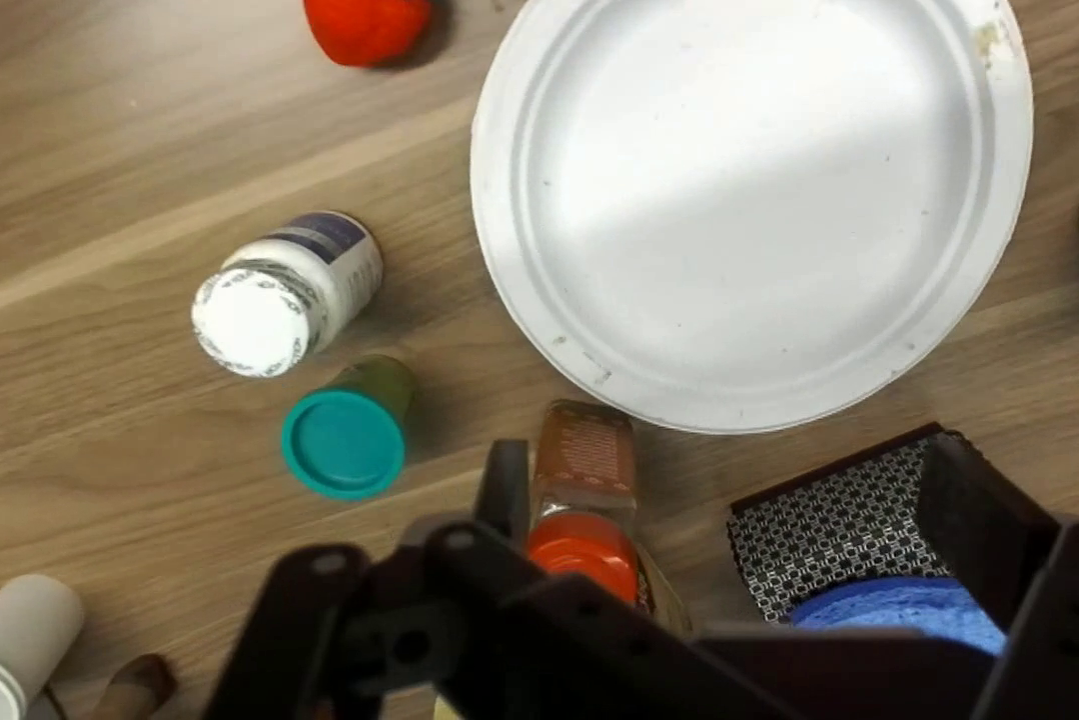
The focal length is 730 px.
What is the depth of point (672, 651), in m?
0.084
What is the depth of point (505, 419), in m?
0.355
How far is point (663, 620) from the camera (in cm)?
34.7
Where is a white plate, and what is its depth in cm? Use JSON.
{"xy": [744, 389], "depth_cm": 33.3}
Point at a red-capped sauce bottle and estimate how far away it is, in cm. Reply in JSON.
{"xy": [585, 461], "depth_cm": 29.8}
